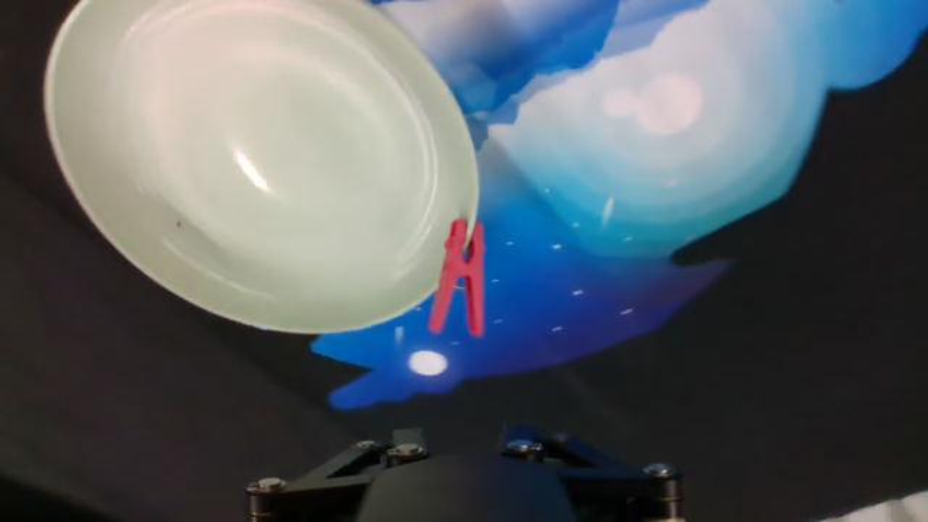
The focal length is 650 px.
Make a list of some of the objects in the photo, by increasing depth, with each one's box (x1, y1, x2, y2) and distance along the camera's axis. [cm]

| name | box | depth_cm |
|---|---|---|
| red clothespin | [429, 219, 486, 338] | 32.1 |
| white plate | [45, 0, 478, 334] | 33.1 |

